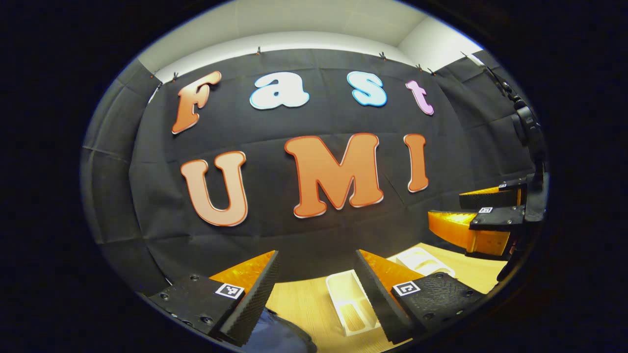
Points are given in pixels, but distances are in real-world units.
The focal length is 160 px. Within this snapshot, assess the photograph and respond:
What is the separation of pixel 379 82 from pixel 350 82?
0.573 ft

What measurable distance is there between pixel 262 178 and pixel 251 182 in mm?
44

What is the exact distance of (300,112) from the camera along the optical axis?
558 mm

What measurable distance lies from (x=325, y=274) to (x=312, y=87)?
979 mm

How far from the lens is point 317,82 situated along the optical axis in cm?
56.2

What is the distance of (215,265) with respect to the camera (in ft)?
1.800

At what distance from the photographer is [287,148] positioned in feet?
1.821

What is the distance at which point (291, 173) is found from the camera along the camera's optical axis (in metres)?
0.569

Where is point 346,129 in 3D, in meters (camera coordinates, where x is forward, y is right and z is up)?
(0.585, 0.137, 0.234)

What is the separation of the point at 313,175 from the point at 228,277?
0.514m

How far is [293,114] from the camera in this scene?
1.819 ft

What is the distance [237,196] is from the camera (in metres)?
0.549

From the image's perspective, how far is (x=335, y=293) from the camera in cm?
40.7

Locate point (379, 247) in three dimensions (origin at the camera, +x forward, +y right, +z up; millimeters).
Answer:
(662, 332, -375)

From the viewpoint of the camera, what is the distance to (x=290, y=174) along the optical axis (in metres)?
0.569

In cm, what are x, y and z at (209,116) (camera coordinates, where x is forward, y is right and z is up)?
(50.6, -43.6, 30.9)

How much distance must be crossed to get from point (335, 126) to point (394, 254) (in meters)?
0.780

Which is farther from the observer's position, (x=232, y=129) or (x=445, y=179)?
(x=445, y=179)

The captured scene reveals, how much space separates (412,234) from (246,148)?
916 mm
